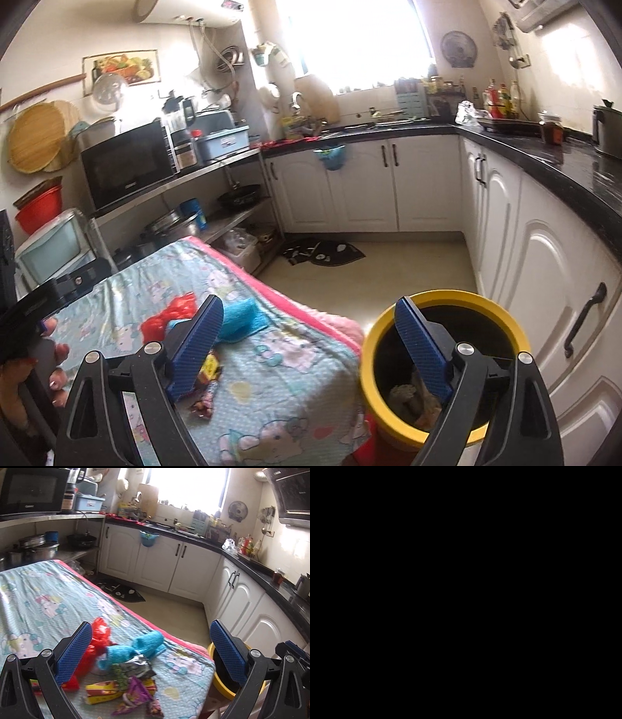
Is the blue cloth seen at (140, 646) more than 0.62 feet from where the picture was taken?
yes
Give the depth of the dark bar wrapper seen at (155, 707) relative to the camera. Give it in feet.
0.6 feet
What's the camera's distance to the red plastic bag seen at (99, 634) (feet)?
0.8 feet
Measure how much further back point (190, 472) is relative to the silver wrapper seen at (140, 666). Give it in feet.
4.0 feet
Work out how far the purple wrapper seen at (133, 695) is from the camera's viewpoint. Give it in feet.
0.6 feet
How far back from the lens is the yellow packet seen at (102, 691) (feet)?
0.6 feet
